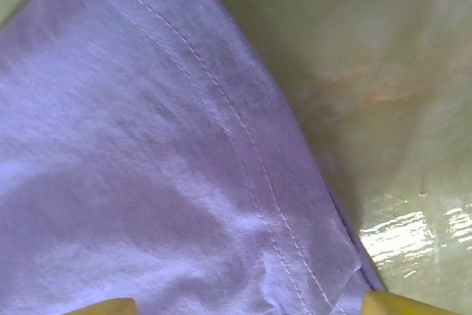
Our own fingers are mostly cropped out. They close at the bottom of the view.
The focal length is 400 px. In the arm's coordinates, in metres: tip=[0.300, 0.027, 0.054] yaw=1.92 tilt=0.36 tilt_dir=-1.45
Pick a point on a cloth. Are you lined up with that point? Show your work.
Cloth: at (114, 152)
Going straight down, the gripper lands at: (286, 236)
Gap right in the image ≈ -0.061 m
Gap up in the image ≈ 0.022 m
Image right, in the arm's axes = (cos(yaw), sin(yaw)) = (cos(1.92), sin(1.92)) = (-0.342, 0.940)
Image up, in the arm's axes = (-sin(yaw), cos(yaw)) = (-0.940, -0.342)
Move = gap right × image right + gap up × image up = -0.061 × (-0.342, 0.940) + 0.022 × (-0.940, -0.342) = (0.000, -0.065) m
Target = tip + move = (0.300, 0.027) + (0.000, -0.065) = (0.300, -0.038) m
Length of the move = √(0.000² + (-0.065)²) = 0.065 m
Lined up (within 0.02 m)? 0.065 ≥ 0.02, so no
